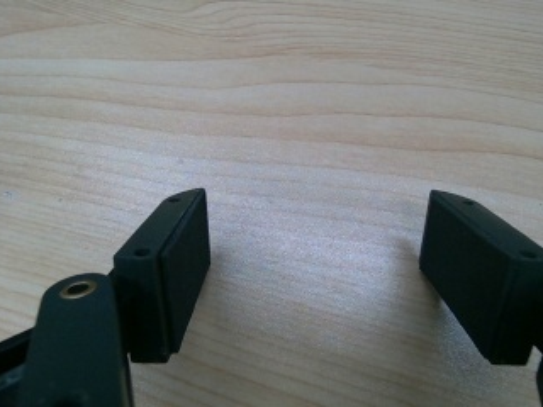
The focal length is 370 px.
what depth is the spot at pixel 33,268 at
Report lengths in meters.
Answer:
0.108 m.
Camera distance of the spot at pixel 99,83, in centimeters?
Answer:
14.3 cm.
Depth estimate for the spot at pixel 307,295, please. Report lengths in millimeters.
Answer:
101 mm.
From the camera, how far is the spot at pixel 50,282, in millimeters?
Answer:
106 mm.
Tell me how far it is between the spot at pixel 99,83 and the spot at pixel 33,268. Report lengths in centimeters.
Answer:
7.4 cm.
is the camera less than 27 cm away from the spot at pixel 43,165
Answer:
Yes.
